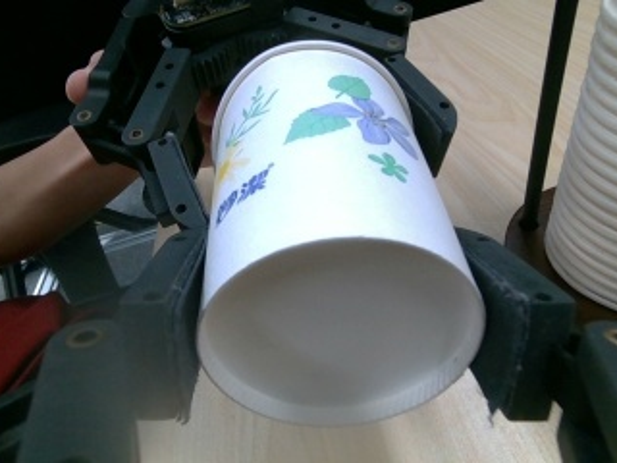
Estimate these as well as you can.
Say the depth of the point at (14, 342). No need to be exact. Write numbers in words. twenty-six centimetres
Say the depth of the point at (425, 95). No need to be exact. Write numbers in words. fourteen centimetres
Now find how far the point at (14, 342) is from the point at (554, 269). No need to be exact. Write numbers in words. thirty-one centimetres
